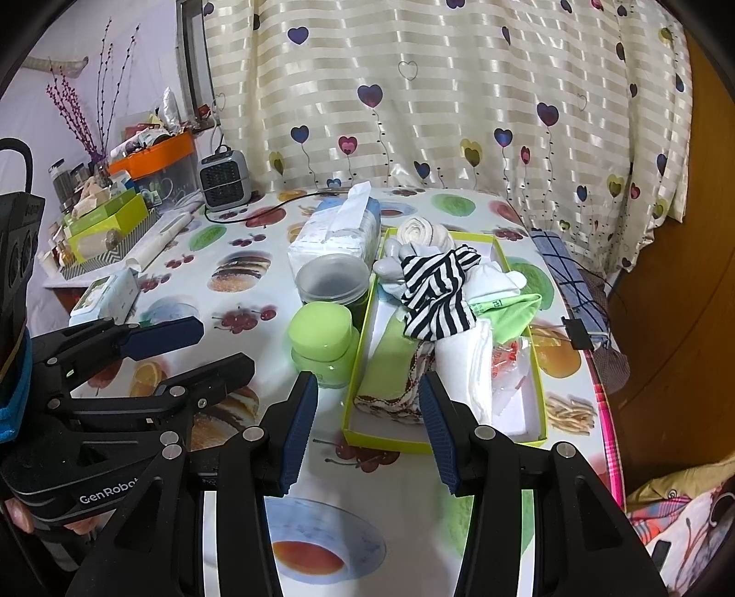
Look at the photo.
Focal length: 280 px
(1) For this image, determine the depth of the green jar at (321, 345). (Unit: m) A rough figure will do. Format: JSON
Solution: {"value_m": 0.20}
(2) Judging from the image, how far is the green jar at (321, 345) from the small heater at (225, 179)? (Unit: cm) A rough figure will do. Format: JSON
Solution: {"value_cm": 52}
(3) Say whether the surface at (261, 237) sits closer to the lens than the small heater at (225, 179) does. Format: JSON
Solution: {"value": true}
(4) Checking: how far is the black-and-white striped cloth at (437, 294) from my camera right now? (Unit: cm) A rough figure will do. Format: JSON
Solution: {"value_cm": 21}
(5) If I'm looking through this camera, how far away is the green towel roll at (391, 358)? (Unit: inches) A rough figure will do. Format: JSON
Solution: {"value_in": 9}
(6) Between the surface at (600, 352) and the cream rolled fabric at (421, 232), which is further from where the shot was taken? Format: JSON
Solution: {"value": "surface at (600, 352)"}
